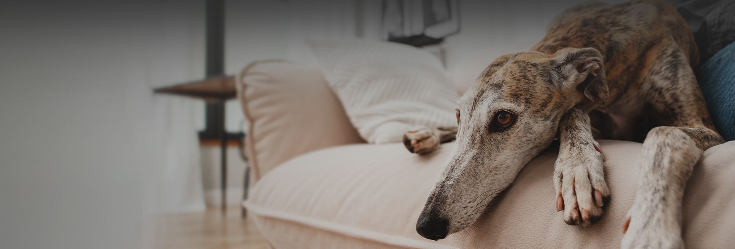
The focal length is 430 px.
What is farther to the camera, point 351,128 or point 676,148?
point 351,128

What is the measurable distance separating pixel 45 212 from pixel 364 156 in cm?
112

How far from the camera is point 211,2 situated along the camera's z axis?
13.5 feet

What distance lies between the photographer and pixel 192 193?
3607 millimetres

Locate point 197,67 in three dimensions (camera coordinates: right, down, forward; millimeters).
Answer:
(-1641, -545, 4133)

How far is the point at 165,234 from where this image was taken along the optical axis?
234 cm

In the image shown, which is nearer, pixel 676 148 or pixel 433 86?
pixel 676 148

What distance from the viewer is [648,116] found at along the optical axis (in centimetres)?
78

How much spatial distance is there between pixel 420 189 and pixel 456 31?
867 mm

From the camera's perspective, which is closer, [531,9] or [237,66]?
[531,9]

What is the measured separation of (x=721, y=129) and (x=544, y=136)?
28 centimetres

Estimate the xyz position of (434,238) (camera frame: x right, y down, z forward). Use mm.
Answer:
(91, 154, 580)

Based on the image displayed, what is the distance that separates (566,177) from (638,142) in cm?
30

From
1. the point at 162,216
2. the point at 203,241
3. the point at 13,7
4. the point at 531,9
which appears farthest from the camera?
the point at 162,216

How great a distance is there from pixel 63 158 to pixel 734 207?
177 centimetres

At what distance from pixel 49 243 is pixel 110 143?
0.46 metres

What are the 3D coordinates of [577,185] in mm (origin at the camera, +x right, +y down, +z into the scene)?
(252, 73, 516)

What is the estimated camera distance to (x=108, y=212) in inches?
67.3

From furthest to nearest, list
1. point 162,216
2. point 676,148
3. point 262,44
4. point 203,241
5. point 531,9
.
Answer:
point 262,44, point 162,216, point 203,241, point 531,9, point 676,148

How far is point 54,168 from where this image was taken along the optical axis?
1.45 meters

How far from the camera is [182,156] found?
3.51 metres

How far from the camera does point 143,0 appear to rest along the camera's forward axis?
81.0 inches

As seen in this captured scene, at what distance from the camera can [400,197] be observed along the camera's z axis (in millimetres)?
775
